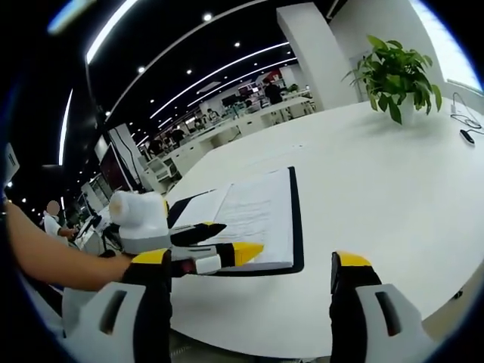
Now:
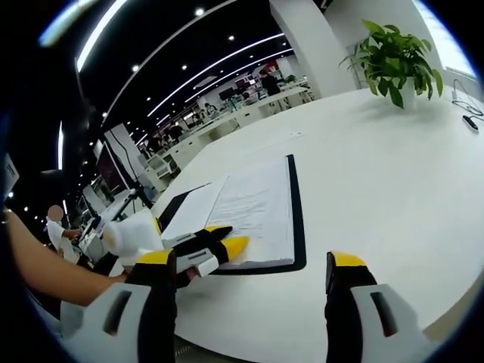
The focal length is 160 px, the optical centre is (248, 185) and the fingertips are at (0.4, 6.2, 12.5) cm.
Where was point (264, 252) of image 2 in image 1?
[266, 256]
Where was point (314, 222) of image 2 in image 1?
[312, 230]
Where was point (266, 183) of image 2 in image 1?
[269, 193]
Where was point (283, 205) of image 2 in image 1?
[285, 214]
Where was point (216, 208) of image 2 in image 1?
[220, 214]
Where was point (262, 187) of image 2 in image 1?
[264, 196]
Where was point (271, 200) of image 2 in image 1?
[273, 209]
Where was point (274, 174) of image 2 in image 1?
[277, 185]
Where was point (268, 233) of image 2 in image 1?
[270, 239]
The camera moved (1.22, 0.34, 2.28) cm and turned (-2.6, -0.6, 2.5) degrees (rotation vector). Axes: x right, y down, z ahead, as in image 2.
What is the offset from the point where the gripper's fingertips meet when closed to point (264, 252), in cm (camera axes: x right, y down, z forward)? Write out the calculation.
Same point in image 1: (266, 256)
Lens distortion: small
Without the rotation = (266, 256) rotated by (2.6, 0.6, -2.5) degrees = (270, 247)
Parallax in x = 270 - 264 = 6 px, too small to triangulate
Estimated depth ≈ 20.6 cm
Right of the camera ≈ 2.3 cm
Down from the camera ≈ 9.2 cm
Offset = (right, down, depth) - fingertips = (2.3, 9.2, 20.6) - (0.4, 6.2, 12.5) = (1.9, 3.0, 8.1) cm
Between the fingers? no
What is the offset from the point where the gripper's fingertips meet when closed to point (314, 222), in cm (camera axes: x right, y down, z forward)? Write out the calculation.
Same point in image 1: (312, 230)
Lens distortion: small
Without the rotation = (312, 230) rotated by (2.6, 0.6, -2.5) degrees = (315, 220)
Parallax in y = 220 - 222 = -2 px, too small to triangulate
Estimated depth ≈ 21.9 cm
Right of the camera ≈ 9.9 cm
Down from the camera ≈ 5.5 cm
Offset = (right, down, depth) - fingertips = (9.9, 5.5, 21.9) - (0.4, 6.2, 12.5) = (9.5, -0.7, 9.4) cm
Between the fingers? no
